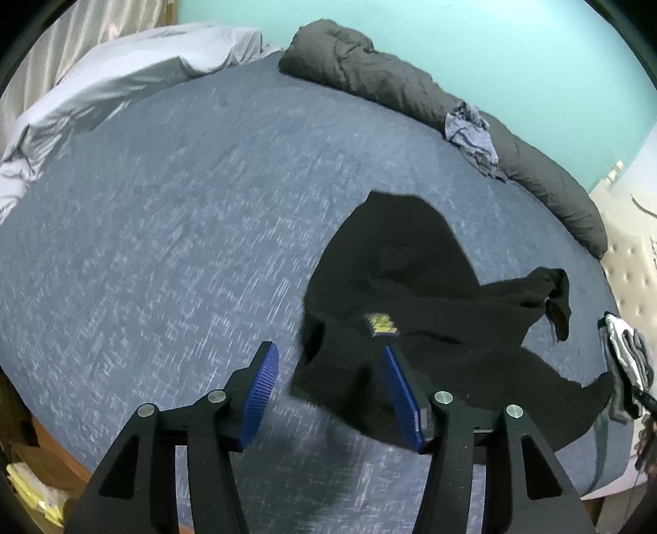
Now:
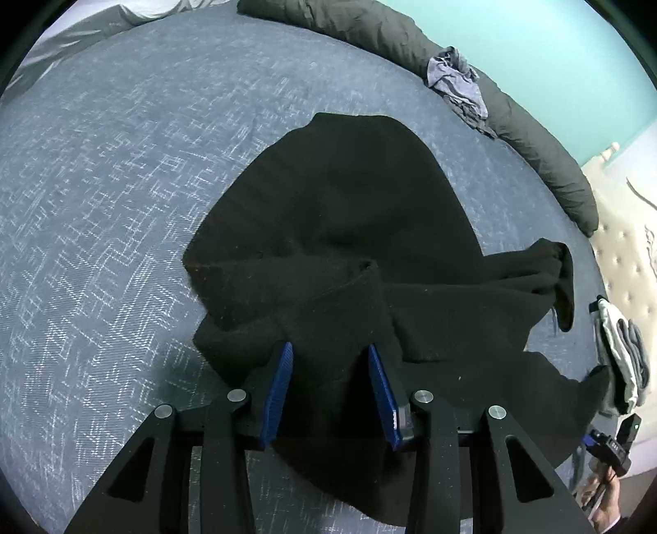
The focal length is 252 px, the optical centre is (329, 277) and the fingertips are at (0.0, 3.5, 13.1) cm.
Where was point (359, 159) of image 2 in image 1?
[399, 226]
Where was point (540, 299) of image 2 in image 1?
[529, 310]
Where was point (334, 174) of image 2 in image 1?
[385, 236]
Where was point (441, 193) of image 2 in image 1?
[449, 245]
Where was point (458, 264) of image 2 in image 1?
[462, 289]
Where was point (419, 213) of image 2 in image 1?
[436, 259]
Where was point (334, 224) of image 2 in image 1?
[387, 269]
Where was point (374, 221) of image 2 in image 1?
[408, 265]
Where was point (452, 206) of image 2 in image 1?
[457, 253]
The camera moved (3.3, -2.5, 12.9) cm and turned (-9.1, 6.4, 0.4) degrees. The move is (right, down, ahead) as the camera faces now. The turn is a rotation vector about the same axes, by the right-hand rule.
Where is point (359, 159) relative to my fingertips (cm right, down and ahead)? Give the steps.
Match in image 1: (399, 226)
Lens distortion: too large to triangulate
Depth by eye ≈ 19.3 cm
Right of the camera ≈ 2.5 cm
Down from the camera ≈ -9.9 cm
From the fingertips = (right, down, depth) - fingertips = (2.5, -9.9, 19.3) - (0.0, 3.5, 13.1) = (2.5, -13.4, 6.2) cm
Is that point where the fingertips would close? no
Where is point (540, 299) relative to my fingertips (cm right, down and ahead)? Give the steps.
Match in image 1: (529, 310)
Lens distortion: noticeable, but triangulation still works here
With the camera's turn undone = (529, 310) rotated by (9.1, -6.4, -0.4) degrees = (486, 268)
Shift in x = 486 - 540 = -54 px
Pixels from centre = 486 - 329 = 157 px
Depth = (focal length · move right - pixels from centre · move ahead) / shift = (252 · 3.3 - 157 · 12.9) / (-54) = (831.6 - 2025.3) / (-54) = -1193.7 / (-54) = 22.1 cm
Right of the camera ≈ 25.2 cm
Down from the camera ≈ 2.6 cm
From the fingertips = (right, down, depth) - fingertips = (25.2, 2.6, 22.1) - (0.0, 3.5, 13.1) = (25.2, -0.9, 9.0) cm
Is that point where the fingertips would close? no
